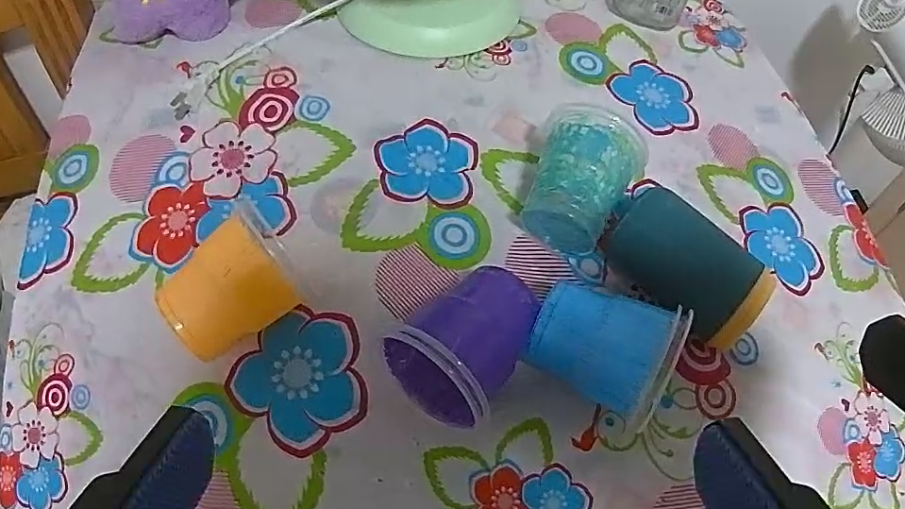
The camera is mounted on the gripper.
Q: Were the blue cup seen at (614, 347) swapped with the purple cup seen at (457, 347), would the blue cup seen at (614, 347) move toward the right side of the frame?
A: no
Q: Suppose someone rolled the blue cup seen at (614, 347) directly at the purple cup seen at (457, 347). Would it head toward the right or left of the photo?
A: left
